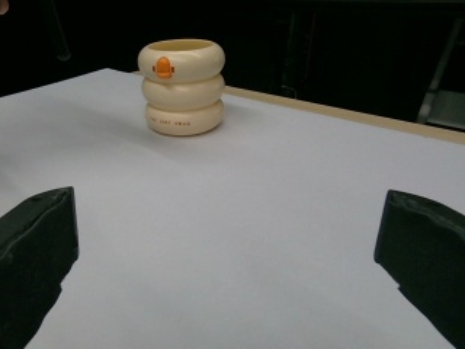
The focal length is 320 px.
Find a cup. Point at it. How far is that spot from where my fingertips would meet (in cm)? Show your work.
Where the fingertips would meet: pixel (219, 192), depth: about 11.2 cm
Cup: pixel (180, 63), depth: about 33.7 cm
Forward = object depth - fingertip depth = 33.7 - 11.2 = 22.5 cm
Right of the fingertips: about -2.3 cm
Down from the fingertips: about -12.5 cm
Total distance = sqrt(forward^2 + right^2 + down^2) = sqrt(22.5^2 + (-2.3)^2 + (-12.5)^2) = 25.8 cm
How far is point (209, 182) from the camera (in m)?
0.30
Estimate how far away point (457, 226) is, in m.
0.06
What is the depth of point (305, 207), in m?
0.26
